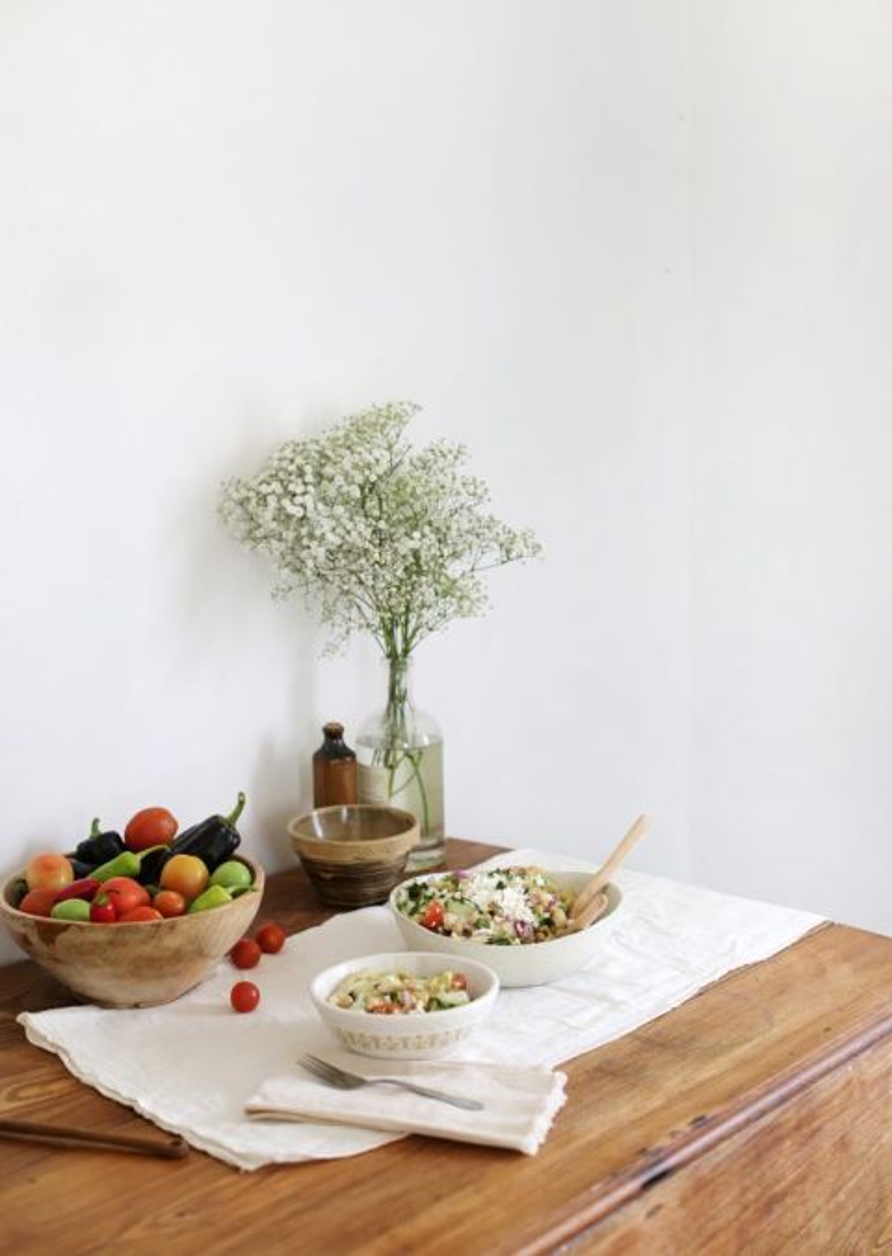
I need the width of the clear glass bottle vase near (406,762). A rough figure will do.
0.1 meters

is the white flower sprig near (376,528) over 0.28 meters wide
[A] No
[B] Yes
[B] Yes

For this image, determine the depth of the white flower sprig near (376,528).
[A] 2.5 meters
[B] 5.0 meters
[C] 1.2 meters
[A] 2.5 meters

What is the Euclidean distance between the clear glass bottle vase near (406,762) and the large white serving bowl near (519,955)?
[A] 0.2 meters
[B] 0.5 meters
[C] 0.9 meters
[B] 0.5 meters

